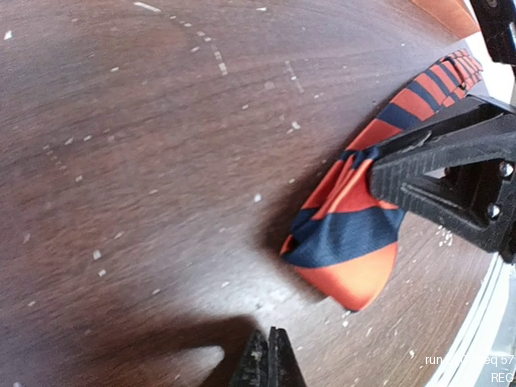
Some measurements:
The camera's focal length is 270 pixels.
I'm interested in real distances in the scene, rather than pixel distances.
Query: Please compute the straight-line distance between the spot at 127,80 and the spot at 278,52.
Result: About 7.4 cm
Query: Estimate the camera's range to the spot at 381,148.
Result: About 12.1 cm
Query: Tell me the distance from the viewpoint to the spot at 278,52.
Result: About 12.1 cm
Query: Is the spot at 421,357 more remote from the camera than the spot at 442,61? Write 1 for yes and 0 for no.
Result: 0
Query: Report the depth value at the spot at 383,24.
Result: About 19.1 cm
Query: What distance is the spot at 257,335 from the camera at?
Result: About 8.5 cm
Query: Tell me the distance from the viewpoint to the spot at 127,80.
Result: About 8.3 cm
